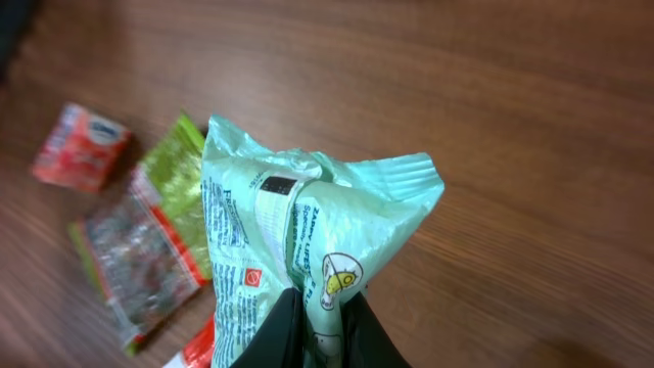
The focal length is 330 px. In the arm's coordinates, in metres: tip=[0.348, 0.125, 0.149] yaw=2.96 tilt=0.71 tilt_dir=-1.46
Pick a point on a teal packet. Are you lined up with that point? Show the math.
Teal packet: pixel (314, 216)
Going straight down, the gripper lands at: (323, 304)
Error right in the picture ≈ 0.001 m
Error up in the picture ≈ 0.023 m
Picture right, in the arm's axes = (cos(yaw), sin(yaw)) = (cos(2.96), sin(2.96)) = (-0.984, 0.181)
Picture up, in the arm's axes = (-sin(yaw), cos(yaw)) = (-0.181, -0.984)
Move = error right × picture right + error up × picture up = 0.001 × (-0.984, 0.181) + 0.023 × (-0.181, -0.984) = (-0.005, -0.022) m
New position = tip + move = (0.348, 0.125) + (-0.005, -0.022) = (0.343, 0.103) m
Length of the move = √((-0.005)² + (-0.022)²) = 0.023 m
Lined up (within 0.02 m)? 0.023 ≥ 0.02, so no
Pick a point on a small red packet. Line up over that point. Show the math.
Small red packet: pixel (87, 139)
Going straight down, the gripper lands at: (323, 304)
Error right in the picture ≈ -0.258 m
Error up in the picture ≈ 0.120 m
Picture right, in the arm's axes = (cos(yaw), sin(yaw)) = (cos(2.96), sin(2.96)) = (-0.984, 0.181)
Picture up, in the arm's axes = (-sin(yaw), cos(yaw)) = (-0.181, -0.984)
Move = error right × picture right + error up × picture up = -0.258 × (-0.984, 0.181) + 0.120 × (-0.181, -0.984) = (0.232, -0.165) m
New position = tip + move = (0.348, 0.125) + (0.232, -0.165) = (0.580, -0.040) m
Length of the move = √(0.232² + (-0.165)²) = 0.285 m
Lined up already (within 0.02 m)? 0.285 ≥ 0.02, so no
